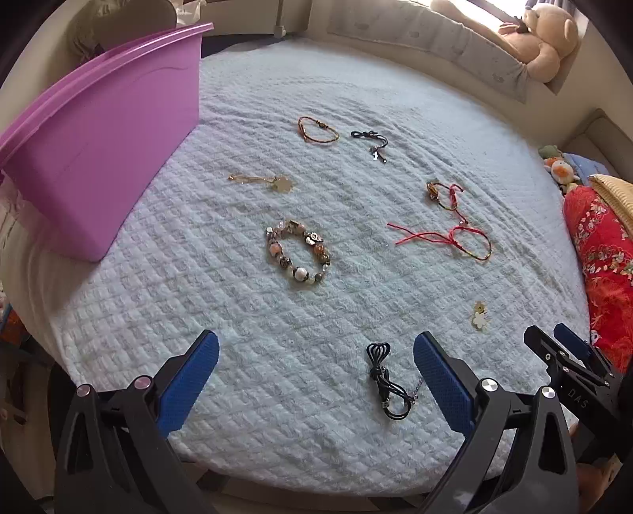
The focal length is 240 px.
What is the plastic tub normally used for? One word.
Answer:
Storage
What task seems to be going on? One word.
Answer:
Tidying
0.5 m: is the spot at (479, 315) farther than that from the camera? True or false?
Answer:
False.
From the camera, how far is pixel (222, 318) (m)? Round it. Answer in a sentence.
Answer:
The range from the camera to pixel (222, 318) is 0.20 m.
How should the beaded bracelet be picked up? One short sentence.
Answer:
Grip it gently by one side of the loop and lift it slowly so the string isn't strained.
